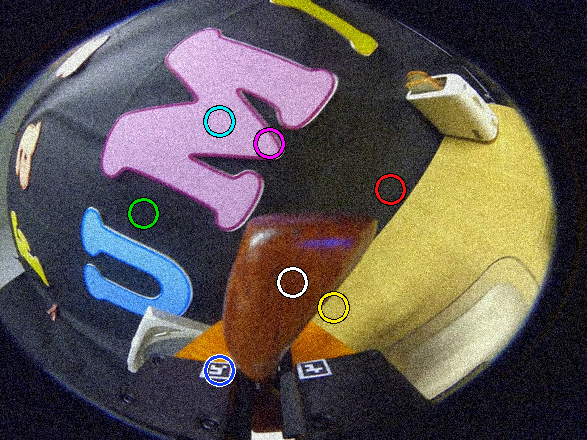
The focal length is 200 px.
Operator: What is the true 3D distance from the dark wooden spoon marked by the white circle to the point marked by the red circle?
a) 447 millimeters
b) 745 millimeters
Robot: a) 447 millimeters
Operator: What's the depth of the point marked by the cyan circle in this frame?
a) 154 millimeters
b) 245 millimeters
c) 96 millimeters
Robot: b) 245 millimeters
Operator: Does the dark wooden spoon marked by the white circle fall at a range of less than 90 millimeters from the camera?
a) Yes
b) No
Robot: a) Yes
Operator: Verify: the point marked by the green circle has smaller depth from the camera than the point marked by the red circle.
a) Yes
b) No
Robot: a) Yes
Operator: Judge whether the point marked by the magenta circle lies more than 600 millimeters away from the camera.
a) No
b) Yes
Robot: a) No
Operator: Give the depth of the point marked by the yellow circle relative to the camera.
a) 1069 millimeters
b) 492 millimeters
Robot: b) 492 millimeters
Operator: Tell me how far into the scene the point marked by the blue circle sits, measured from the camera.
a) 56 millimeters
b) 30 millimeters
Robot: a) 56 millimeters
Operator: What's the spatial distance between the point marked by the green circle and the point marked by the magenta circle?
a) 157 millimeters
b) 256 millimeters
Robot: b) 256 millimeters
